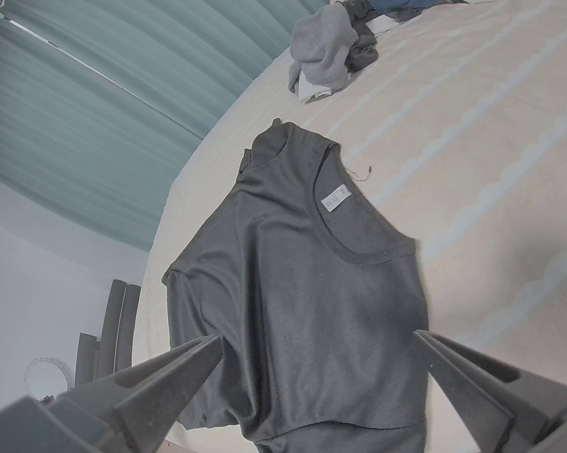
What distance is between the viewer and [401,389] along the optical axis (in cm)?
10.7

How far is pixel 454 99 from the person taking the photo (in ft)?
0.532

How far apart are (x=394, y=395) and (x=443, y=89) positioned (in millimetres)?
315

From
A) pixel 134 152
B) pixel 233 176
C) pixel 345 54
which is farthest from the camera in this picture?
pixel 134 152

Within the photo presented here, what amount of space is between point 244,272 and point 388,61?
0.410 metres

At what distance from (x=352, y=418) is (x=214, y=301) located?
0.275 metres

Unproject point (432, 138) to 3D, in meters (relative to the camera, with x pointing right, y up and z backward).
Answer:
(0.149, 0.092, -0.170)

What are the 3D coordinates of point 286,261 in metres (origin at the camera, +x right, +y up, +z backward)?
(0.003, -0.042, -0.247)

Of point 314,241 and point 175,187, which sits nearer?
point 314,241

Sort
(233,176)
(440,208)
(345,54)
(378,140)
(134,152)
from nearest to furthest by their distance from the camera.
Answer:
(440,208)
(378,140)
(345,54)
(233,176)
(134,152)

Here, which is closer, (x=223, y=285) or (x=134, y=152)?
(x=223, y=285)

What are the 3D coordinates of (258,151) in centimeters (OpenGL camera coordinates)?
(-5.0, 14.5, -39.4)

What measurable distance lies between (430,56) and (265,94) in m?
0.593

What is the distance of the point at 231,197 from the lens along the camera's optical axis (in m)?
0.439

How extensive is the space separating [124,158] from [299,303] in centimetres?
200.2

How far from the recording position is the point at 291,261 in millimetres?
240

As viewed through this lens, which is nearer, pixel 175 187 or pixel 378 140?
pixel 378 140

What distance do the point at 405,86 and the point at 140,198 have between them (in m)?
2.240

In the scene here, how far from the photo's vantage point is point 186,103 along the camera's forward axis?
1.329 metres

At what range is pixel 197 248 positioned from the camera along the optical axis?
475mm

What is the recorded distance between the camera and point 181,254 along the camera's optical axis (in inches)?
21.87

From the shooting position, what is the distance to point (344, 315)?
16.6 centimetres

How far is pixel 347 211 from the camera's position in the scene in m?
0.212
